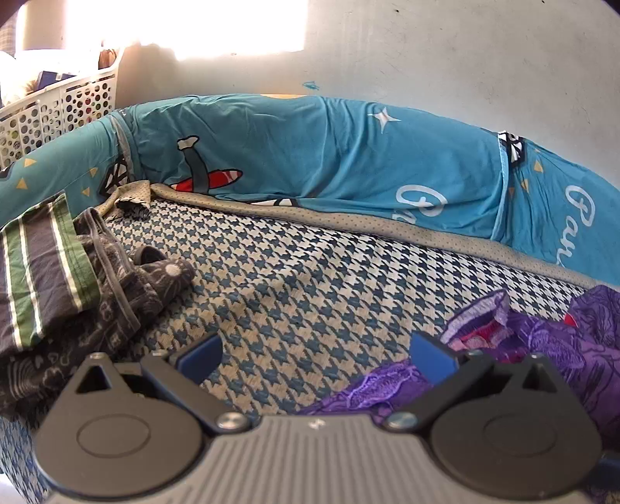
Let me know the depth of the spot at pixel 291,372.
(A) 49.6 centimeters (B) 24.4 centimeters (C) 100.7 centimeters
(B) 24.4 centimeters

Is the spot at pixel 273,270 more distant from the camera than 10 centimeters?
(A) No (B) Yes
(B) Yes

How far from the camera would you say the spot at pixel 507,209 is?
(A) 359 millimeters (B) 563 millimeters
(A) 359 millimeters

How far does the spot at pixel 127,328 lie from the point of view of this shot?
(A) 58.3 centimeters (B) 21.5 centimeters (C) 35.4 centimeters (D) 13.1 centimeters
(B) 21.5 centimeters

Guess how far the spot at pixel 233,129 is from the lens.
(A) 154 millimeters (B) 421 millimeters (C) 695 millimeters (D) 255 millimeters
(B) 421 millimeters

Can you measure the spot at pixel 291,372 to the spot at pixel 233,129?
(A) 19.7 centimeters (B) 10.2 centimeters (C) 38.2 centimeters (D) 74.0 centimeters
(C) 38.2 centimeters

